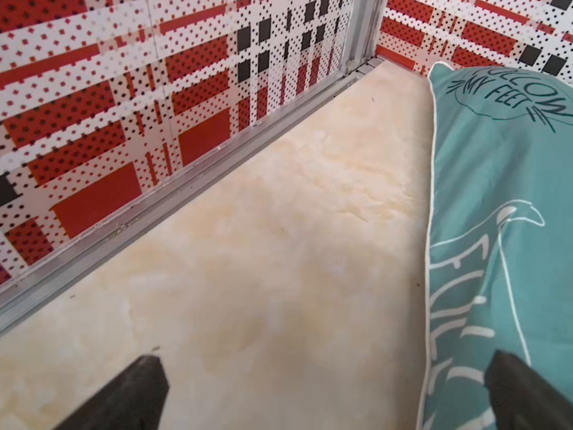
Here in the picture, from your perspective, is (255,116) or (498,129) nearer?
(498,129)

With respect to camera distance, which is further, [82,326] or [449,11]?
[449,11]

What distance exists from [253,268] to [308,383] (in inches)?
3.26

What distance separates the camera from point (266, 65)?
38.6cm

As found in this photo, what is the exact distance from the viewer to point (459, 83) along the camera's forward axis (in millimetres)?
368

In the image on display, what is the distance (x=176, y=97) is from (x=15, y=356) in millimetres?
207

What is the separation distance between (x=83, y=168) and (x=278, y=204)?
0.156m

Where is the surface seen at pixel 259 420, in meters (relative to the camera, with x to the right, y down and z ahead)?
(-0.013, 0.105, 0.204)

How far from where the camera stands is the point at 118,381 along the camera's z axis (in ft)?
0.306

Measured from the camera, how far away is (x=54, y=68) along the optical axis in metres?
0.228

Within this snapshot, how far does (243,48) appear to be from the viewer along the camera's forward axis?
34.3 cm

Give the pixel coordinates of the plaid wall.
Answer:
(42,89)

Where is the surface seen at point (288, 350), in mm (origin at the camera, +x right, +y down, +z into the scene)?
(3, 79, 227)

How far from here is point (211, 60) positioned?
0.322 meters

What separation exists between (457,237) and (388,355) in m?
0.092

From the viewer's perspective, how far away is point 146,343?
22.7cm

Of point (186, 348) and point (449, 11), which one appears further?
point (449, 11)

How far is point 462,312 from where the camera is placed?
0.642ft
